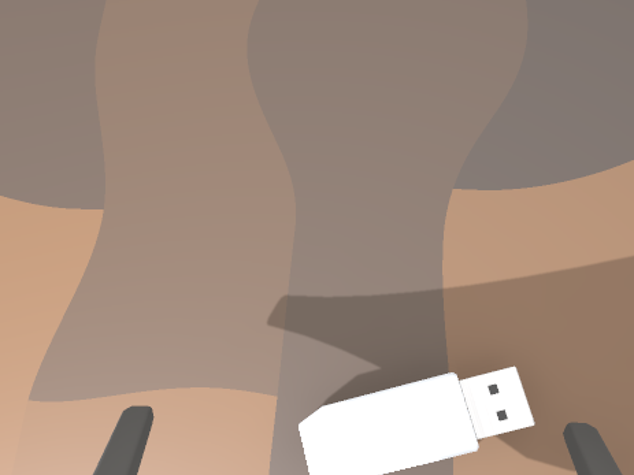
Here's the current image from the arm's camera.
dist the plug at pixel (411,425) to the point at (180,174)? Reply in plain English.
Approximately 8.4 centimeters.

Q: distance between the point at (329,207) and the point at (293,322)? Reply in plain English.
roughly 2.9 centimeters

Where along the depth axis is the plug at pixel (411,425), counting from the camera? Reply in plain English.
The depth is 11.5 centimeters.

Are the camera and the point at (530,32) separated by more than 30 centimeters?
No

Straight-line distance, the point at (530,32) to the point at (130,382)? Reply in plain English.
Somewhere around 12.9 centimeters.

